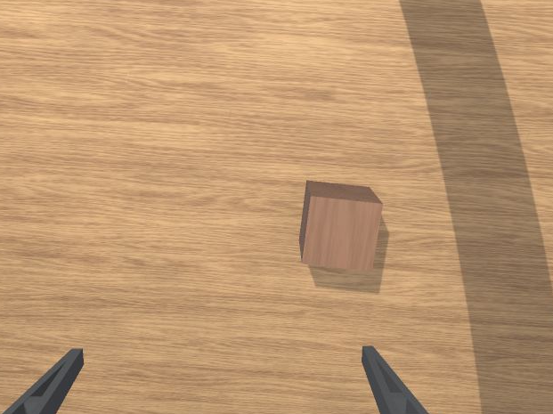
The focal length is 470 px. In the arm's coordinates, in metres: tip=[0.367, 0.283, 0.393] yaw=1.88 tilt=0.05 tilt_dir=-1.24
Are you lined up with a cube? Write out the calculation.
Cube: pixel (339, 225)
Spot straight below the gripper: (261, 165)
Error right in the image ≈ 0.073 m
Error up in the image ≈ -0.042 m
Image right, in the arm's axes = (cos(yaw), sin(yaw)) = (cos(1.88), sin(1.88)) = (-0.304, 0.953)
Image up, in the arm's axes = (-sin(yaw), cos(yaw)) = (-0.953, -0.304)
Move = error right × image right + error up × image up = 0.073 × (-0.304, 0.953) + (-0.042) × (-0.953, -0.304) = (0.018, 0.082) m
Goal = tip + move = (0.367, 0.283) + (0.018, 0.082) = (0.385, 0.365) m
Length of the move = √(0.018² + 0.082²) = 0.084 m
Lined up (within 0.02 m)? 0.084 ≥ 0.02, so no
